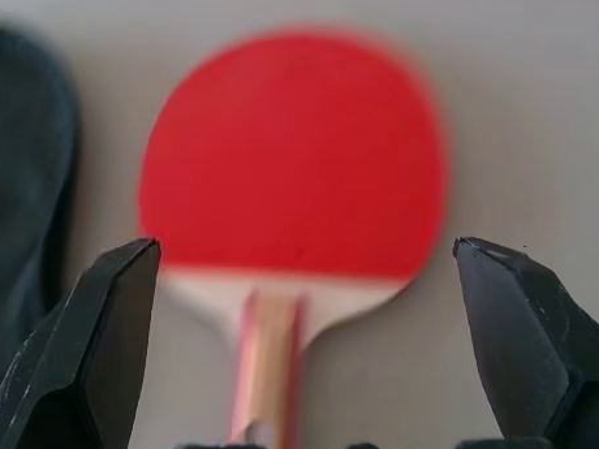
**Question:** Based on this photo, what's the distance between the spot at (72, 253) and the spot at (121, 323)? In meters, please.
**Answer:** I get 0.19 m.

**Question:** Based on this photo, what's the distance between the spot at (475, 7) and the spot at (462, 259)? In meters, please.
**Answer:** I get 0.24 m.

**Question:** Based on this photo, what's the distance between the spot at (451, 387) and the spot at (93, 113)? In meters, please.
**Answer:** I get 0.25 m.

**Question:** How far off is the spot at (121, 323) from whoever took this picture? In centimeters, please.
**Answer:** I'd say 9 cm.

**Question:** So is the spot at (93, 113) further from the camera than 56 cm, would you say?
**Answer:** No.

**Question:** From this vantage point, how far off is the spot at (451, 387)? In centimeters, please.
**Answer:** Depth: 22 cm.

